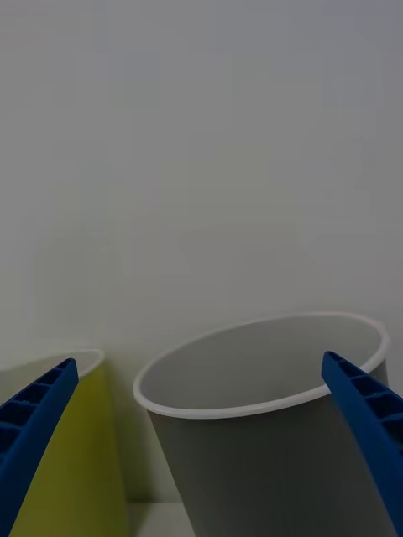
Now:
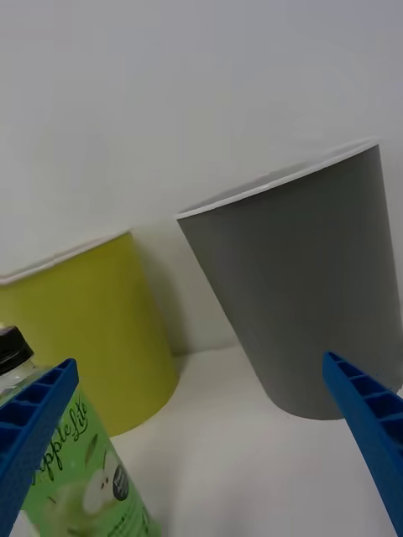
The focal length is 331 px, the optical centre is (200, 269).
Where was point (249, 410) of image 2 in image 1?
out of view
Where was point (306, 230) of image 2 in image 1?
[289, 468]
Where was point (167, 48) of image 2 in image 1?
[170, 182]
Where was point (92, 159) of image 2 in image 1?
[79, 272]
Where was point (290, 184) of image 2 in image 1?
[271, 414]
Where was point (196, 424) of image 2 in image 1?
out of view
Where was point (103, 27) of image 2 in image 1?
[110, 153]
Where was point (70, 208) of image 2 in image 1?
[47, 317]
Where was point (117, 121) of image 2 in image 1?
[110, 241]
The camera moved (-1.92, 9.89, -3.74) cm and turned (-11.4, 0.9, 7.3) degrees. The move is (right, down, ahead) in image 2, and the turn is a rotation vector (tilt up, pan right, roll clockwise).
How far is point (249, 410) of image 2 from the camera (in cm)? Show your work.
In image 1: out of view, so can't triangulate
Depth by eye ≈ 36.6 cm
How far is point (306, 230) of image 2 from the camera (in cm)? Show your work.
In image 1: (289, 468)
Lens distortion: small
Corrected for the turn = (289, 468) rotated by (11.4, -0.9, -7.3) degrees = (294, 376)
Disparity in y = 376 − 230 = 146 px
Pixels from centre = 376 − 269 = 107 px
Depth = (focal length × move down − pixels from centre × move ahead) ÷ disparity = (331 × 9.89 − 107 × (-3.74)) ÷ 146 = (3273.59 − (-400.18)) ÷ 146 = 3673.77 ÷ 146 = 25.2 cm
